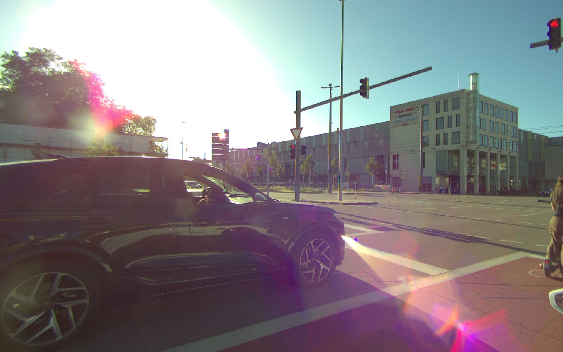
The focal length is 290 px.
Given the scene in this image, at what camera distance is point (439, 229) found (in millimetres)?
8552

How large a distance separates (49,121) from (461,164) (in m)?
75.2

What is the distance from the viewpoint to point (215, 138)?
3283 cm

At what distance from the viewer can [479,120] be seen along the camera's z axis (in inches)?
2525

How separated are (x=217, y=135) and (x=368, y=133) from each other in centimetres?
5634

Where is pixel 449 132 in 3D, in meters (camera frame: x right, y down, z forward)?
(35.74, -9.38, 62.09)

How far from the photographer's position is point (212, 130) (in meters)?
32.7

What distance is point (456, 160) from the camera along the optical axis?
6509 cm

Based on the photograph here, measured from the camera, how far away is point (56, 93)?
145 ft

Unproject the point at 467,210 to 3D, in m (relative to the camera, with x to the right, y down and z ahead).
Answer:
(8.93, 1.52, 14.01)

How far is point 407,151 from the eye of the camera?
2747 inches

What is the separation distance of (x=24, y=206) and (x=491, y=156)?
91016mm

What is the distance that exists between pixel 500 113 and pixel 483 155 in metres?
13.0

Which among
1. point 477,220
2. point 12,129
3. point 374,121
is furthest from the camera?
point 374,121

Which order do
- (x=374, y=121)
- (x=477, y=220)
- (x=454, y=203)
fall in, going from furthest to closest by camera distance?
(x=374, y=121)
(x=454, y=203)
(x=477, y=220)

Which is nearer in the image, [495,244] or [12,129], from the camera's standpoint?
[495,244]

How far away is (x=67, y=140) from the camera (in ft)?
132

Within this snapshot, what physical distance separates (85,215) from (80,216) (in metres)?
0.04

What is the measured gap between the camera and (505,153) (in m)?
71.0

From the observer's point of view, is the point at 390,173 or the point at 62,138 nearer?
the point at 62,138

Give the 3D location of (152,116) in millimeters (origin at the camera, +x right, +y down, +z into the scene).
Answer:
(-30068, -13633, 66024)

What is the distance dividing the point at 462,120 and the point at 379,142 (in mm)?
20354

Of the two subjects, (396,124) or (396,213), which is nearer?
(396,213)
